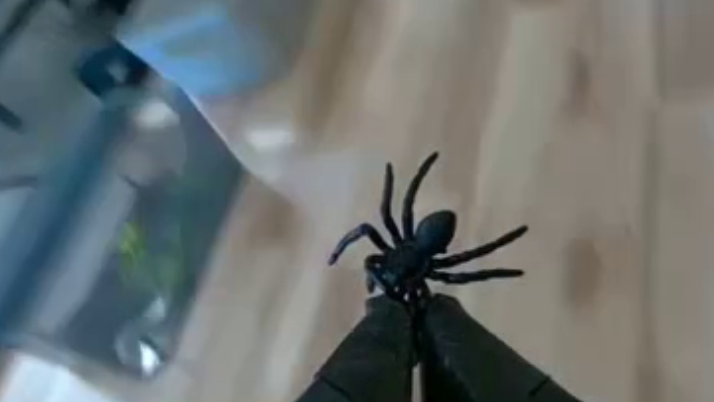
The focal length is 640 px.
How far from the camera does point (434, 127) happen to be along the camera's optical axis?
1.357ft

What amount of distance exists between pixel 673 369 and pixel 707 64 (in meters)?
0.167

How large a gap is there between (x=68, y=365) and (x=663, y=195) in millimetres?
410

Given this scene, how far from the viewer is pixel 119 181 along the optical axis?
0.545m

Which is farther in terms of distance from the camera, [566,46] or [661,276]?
[566,46]

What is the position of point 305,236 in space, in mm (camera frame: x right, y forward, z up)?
(-33, 416, -23)

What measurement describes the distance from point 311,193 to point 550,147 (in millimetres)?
164

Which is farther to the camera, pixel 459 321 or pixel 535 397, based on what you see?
pixel 459 321

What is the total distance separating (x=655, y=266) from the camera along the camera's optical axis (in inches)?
11.20

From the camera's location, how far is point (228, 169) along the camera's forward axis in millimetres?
477

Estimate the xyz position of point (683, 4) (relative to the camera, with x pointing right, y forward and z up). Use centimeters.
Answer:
(18.5, 36.3, 11.1)

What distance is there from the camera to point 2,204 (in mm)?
3007

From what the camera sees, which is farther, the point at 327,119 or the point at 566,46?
the point at 327,119

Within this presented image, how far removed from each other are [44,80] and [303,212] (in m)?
3.755

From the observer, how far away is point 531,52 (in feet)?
1.329

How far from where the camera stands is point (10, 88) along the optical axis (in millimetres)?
3867

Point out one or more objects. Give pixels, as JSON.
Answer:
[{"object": "black spider decoration", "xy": [416, 248]}]

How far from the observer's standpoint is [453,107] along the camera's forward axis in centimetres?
41.3
